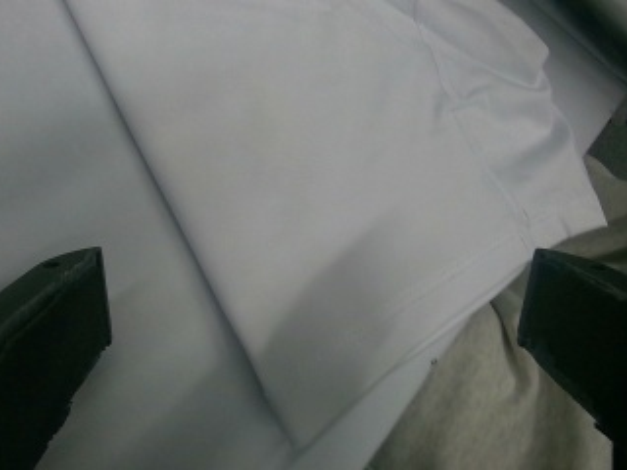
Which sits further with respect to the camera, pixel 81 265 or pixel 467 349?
pixel 467 349

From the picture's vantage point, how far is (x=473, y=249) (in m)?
0.167

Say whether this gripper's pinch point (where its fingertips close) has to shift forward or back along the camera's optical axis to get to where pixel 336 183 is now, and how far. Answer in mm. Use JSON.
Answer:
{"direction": "forward", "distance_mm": 35}

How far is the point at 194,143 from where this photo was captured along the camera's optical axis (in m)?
0.129

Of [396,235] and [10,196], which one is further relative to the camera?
[396,235]

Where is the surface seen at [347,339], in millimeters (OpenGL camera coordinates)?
(10, -32, -132)

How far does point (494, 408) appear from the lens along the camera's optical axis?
0.237m

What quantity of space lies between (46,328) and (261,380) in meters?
0.069

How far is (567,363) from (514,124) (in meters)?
0.147

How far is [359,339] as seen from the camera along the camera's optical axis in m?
0.134

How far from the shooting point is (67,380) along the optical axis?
6.5 cm

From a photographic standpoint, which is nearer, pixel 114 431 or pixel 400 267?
pixel 114 431

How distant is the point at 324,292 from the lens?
13.4cm

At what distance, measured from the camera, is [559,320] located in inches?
3.38

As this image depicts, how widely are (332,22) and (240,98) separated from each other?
6.0 cm

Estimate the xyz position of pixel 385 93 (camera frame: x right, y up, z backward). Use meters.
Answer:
(0.028, 0.057, -0.173)

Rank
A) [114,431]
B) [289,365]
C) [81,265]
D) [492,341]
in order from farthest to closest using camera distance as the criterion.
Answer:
[492,341] > [289,365] > [114,431] > [81,265]

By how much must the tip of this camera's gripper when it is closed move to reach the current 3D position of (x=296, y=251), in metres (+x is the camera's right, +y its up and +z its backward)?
(-0.005, 0.002, -0.020)

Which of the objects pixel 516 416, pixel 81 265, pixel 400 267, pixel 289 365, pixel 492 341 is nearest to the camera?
pixel 81 265

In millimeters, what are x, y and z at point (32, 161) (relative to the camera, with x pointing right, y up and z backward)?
(-75, 20, -107)

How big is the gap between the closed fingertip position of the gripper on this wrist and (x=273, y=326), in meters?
0.024

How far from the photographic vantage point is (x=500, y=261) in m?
0.172

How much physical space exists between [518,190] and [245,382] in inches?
5.63

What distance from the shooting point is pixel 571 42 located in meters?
0.258

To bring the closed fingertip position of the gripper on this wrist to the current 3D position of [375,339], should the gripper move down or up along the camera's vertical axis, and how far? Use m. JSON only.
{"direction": "down", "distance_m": 0.026}

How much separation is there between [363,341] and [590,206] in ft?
0.466

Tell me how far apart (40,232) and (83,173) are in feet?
0.065
